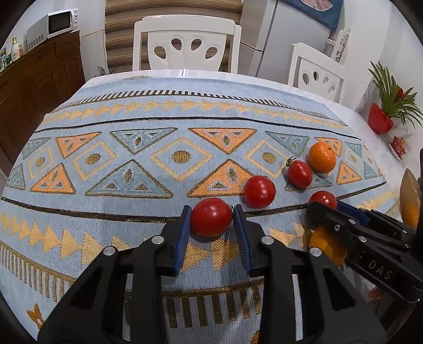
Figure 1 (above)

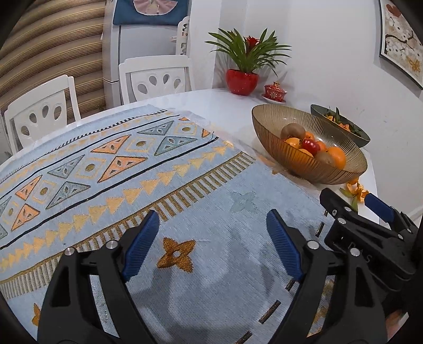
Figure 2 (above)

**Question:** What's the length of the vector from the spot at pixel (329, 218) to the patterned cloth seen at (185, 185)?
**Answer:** approx. 20.5 centimeters

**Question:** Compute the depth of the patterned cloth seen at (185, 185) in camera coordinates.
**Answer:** approx. 20.8 centimeters

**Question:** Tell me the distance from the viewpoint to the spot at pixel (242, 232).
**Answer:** approx. 16.2 centimeters

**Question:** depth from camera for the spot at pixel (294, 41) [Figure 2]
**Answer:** approx. 49.4 centimeters

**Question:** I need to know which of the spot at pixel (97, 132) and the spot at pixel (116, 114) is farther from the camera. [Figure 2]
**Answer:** the spot at pixel (116, 114)

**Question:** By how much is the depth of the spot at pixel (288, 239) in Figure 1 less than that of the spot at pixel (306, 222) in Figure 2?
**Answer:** 4.7 centimeters

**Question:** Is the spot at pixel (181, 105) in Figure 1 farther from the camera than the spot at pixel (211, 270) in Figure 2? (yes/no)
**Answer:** yes

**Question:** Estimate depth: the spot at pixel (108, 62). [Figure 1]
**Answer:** approx. 115.7 centimeters

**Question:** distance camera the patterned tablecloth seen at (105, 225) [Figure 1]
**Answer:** approx. 10.7 centimeters

